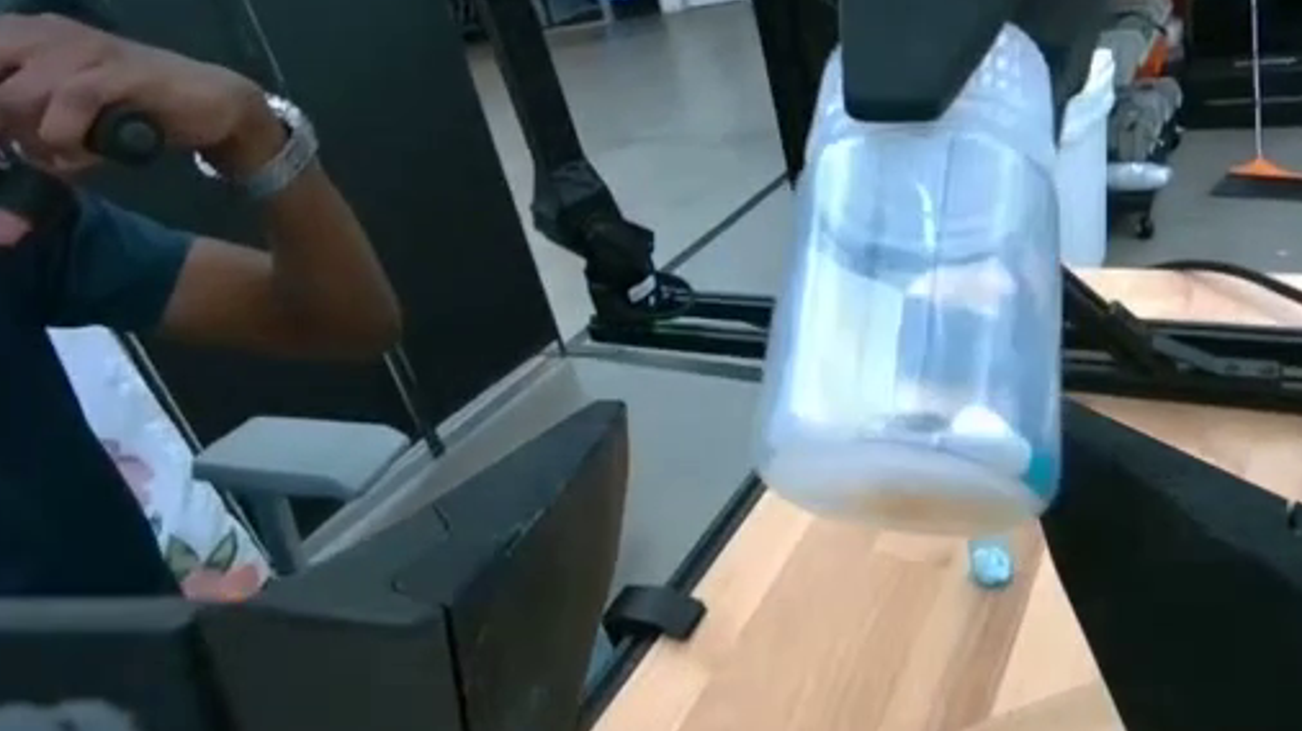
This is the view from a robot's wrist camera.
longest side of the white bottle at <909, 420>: 0.047 m.
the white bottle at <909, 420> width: 0.031 m.
